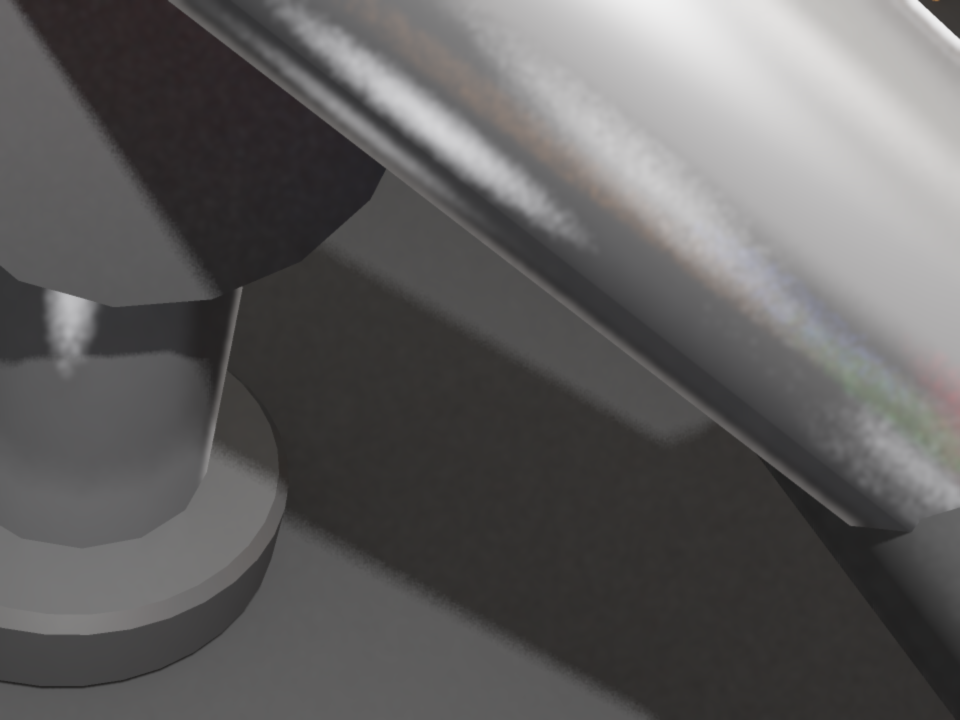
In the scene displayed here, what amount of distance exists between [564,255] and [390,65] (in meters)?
0.04

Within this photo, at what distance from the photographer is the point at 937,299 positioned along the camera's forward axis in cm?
17.6

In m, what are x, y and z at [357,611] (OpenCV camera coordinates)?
(-0.042, 0.086, 0.397)

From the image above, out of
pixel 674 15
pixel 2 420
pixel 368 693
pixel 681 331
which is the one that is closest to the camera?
pixel 674 15

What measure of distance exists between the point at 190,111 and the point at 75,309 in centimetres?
7.4

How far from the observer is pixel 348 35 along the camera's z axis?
168mm

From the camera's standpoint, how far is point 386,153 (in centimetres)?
18.9

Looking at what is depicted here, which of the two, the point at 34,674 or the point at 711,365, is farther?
the point at 34,674

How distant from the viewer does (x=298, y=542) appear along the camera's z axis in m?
0.41

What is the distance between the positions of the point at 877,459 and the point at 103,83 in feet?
0.52

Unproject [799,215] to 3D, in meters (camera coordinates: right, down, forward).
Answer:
(0.047, -0.021, 0.171)

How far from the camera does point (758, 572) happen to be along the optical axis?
46.5 centimetres

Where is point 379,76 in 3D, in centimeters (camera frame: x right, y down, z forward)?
(-1.5, -4.2, 17.2)

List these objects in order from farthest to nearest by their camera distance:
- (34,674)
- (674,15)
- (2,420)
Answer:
(34,674) → (2,420) → (674,15)

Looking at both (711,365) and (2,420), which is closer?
(711,365)

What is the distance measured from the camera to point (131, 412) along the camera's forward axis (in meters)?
0.31

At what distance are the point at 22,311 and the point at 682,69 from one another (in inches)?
7.39

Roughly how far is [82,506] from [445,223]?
0.29 metres

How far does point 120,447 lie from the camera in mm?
320

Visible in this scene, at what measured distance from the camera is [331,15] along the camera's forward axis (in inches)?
6.56

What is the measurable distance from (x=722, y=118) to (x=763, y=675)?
310 millimetres

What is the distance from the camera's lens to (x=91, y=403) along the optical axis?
0.997 ft

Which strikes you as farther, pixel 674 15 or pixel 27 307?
pixel 27 307
